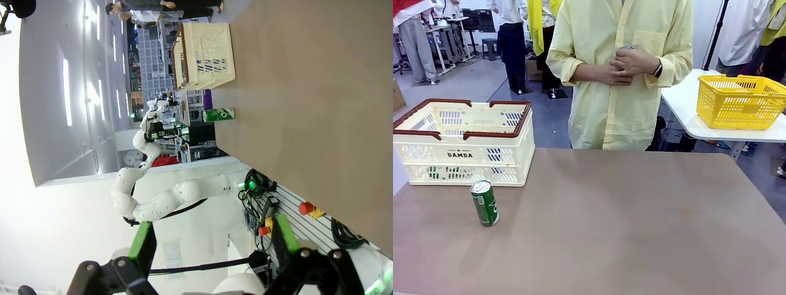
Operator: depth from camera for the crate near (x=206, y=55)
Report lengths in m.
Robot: About 0.83 metres from the camera.
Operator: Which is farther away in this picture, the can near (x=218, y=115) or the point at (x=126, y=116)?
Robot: Farther: the point at (x=126, y=116)
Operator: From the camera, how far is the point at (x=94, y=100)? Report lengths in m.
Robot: Its depth is about 4.10 metres.
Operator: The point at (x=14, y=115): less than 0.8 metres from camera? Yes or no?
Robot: no
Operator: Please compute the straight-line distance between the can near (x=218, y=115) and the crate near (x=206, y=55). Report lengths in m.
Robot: 0.26 metres
